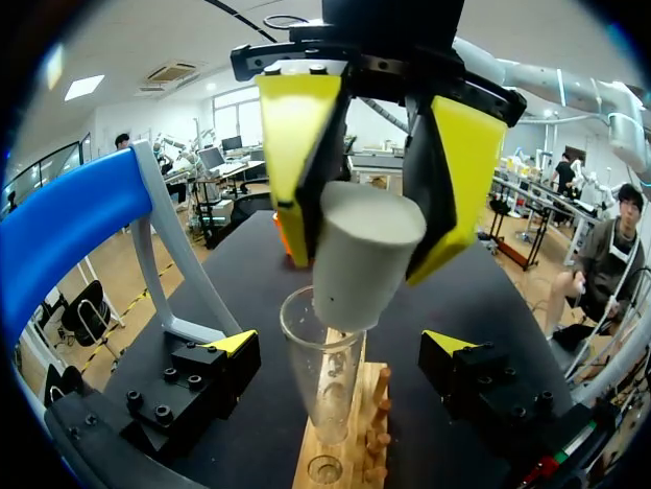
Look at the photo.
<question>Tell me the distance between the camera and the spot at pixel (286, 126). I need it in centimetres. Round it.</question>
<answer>7cm from the camera.</answer>
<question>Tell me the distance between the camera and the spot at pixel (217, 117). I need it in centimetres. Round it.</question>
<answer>481cm from the camera.</answer>
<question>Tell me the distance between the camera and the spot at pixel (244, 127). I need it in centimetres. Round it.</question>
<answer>494cm from the camera.</answer>
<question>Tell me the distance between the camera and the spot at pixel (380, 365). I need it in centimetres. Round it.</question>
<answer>22cm from the camera.</answer>
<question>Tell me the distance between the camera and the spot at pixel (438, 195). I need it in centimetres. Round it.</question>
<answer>7cm from the camera.</answer>
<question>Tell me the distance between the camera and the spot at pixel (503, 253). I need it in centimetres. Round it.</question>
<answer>186cm from the camera.</answer>
